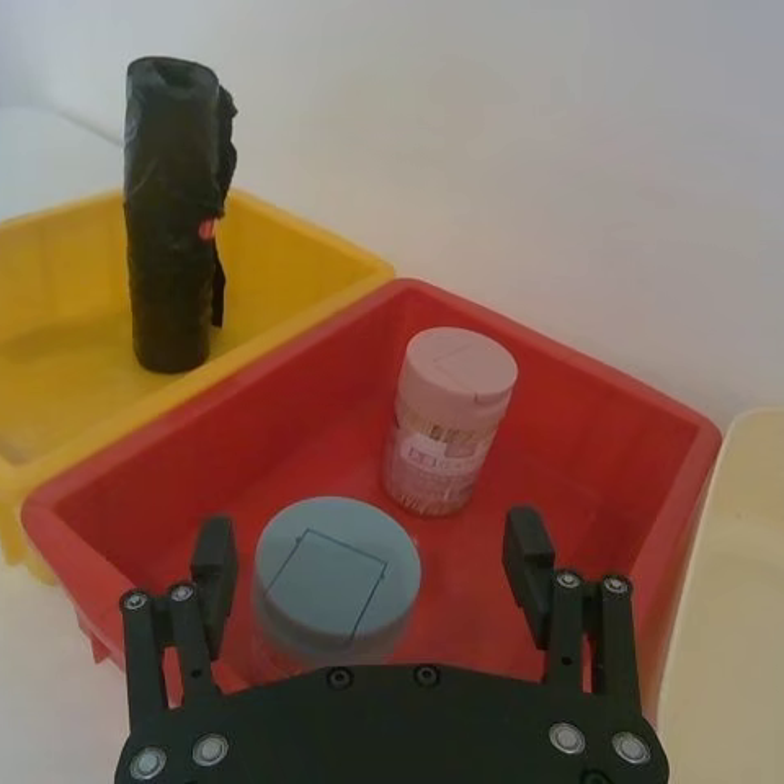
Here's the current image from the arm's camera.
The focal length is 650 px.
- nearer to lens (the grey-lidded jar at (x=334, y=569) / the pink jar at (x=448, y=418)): The grey-lidded jar.
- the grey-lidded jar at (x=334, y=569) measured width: 48mm.
